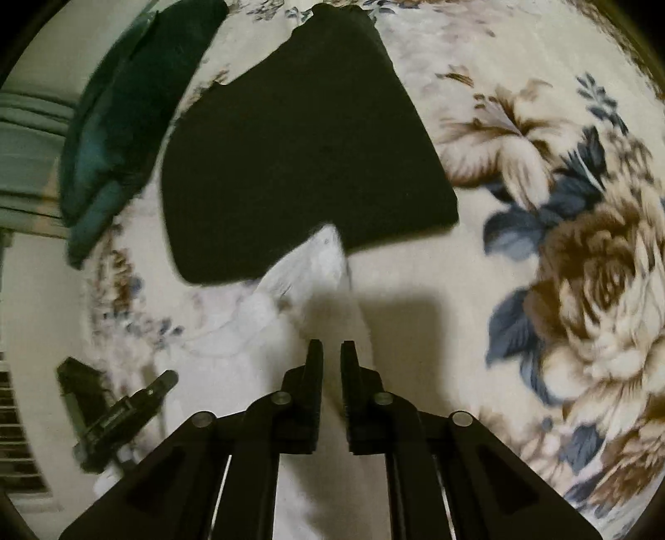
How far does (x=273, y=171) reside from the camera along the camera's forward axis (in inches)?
8.00

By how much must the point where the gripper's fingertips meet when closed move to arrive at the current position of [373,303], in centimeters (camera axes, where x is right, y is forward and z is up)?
(3.1, 5.1, 2.1)

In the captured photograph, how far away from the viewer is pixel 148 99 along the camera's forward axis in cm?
32.3

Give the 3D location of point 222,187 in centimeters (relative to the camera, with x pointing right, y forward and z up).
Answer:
(-10.8, 23.0, 9.5)

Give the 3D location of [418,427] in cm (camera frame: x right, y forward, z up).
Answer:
(2.5, 6.1, -4.1)

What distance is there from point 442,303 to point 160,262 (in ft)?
1.406

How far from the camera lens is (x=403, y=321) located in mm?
170

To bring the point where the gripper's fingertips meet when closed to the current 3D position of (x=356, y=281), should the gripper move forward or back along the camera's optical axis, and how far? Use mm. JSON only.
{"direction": "forward", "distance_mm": 57}

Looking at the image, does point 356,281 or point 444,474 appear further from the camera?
point 356,281

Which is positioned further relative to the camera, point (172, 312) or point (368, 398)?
point (172, 312)

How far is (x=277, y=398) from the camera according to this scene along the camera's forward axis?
2.91 inches

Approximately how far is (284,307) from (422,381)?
0.118 meters

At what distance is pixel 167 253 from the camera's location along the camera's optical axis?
0.363m

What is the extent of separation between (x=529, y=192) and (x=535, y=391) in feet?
0.438

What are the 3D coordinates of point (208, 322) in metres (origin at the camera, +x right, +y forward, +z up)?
(-0.150, 0.290, -0.050)

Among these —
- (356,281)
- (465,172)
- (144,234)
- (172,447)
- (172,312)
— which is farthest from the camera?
(144,234)

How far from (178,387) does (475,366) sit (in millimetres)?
350

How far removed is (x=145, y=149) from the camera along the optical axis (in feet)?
1.280

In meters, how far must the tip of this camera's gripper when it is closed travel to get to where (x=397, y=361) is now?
0.065

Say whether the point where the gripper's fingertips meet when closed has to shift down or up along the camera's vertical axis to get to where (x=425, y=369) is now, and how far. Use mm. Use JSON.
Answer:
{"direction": "down", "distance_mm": 24}

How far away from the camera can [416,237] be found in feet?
0.550

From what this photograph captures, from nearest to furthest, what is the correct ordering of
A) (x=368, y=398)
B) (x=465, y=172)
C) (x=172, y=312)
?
(x=368, y=398)
(x=465, y=172)
(x=172, y=312)

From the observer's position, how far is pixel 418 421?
0.063 meters

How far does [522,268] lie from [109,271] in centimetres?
86.5

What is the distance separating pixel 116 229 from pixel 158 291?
399 millimetres

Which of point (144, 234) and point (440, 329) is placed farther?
point (144, 234)

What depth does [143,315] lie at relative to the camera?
398mm
